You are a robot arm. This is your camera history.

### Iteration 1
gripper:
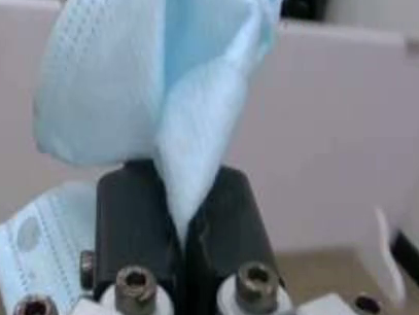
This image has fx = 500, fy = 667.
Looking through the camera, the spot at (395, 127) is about 118.4 centimeters away.

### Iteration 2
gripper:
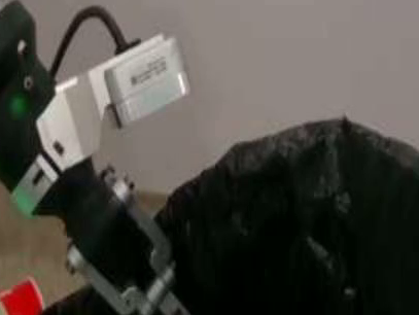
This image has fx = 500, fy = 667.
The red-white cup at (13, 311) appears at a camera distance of 65.9 centimeters.
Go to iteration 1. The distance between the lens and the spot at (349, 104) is 109.5 centimeters.
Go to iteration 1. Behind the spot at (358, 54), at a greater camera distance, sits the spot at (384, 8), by 33.7 centimeters.
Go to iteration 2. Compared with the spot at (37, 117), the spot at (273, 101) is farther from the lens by 62.0 centimeters.
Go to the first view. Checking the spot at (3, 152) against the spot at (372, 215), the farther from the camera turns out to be the spot at (372, 215).
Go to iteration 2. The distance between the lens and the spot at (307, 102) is 87.4 centimeters.
